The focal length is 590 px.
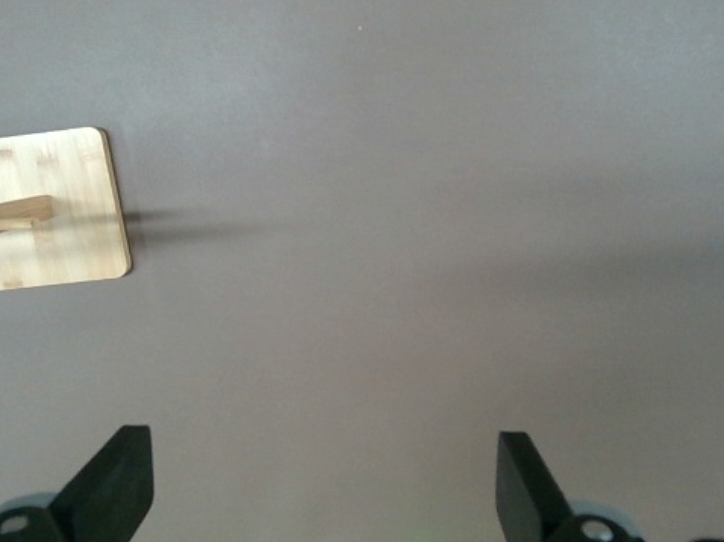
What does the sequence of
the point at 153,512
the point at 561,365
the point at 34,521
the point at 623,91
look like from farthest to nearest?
the point at 153,512, the point at 561,365, the point at 623,91, the point at 34,521

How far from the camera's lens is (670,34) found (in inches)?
22.05

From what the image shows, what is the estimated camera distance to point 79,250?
2.027ft

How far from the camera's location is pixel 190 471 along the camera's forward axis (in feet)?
2.269

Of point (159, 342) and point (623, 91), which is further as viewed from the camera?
point (159, 342)

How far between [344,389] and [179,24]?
41.9 cm

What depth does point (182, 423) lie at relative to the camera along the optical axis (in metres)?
0.676

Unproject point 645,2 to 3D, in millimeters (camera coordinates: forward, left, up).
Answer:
(553, -276, 261)

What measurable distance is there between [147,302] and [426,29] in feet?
1.342

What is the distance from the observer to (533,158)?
1.944 feet

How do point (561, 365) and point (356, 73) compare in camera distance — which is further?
point (561, 365)

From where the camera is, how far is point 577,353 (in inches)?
25.31

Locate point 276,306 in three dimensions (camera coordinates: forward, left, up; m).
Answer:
(0.639, 0.092, -0.038)

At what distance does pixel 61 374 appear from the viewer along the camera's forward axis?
0.666m

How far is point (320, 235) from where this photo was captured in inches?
24.32

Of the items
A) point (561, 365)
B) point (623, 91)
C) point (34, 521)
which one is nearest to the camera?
point (34, 521)

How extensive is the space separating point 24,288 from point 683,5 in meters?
0.742

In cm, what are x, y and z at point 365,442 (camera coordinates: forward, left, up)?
(67.6, -0.4, -19.4)

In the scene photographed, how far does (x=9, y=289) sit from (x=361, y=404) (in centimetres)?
40.8

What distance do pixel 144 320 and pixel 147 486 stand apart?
1.715 feet

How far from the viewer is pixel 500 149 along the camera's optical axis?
591mm

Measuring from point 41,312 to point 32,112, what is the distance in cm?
21.6

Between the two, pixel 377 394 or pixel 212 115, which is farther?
pixel 377 394
